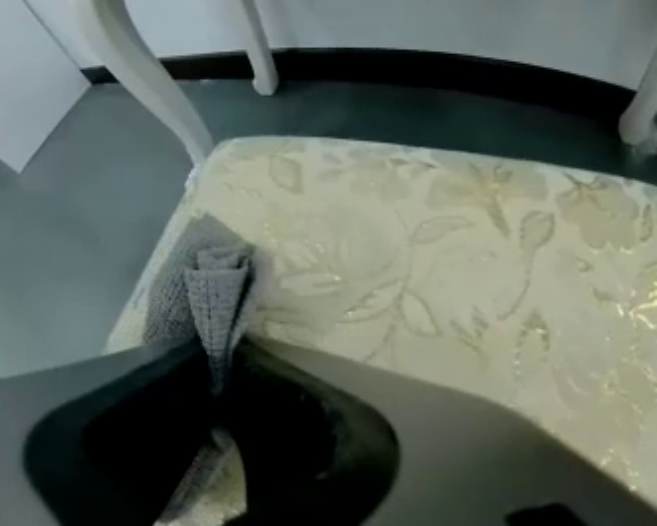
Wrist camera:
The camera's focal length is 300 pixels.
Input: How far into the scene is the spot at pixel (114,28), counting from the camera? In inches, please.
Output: About 9.7 inches
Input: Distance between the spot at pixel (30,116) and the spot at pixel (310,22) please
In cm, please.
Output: About 125.7 centimeters
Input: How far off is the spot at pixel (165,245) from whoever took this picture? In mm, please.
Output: About 144 millimeters
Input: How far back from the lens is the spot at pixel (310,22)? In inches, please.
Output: About 23.8 inches
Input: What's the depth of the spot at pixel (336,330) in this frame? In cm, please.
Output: About 11.8 centimeters
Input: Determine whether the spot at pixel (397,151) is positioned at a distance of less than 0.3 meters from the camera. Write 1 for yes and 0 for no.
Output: 1
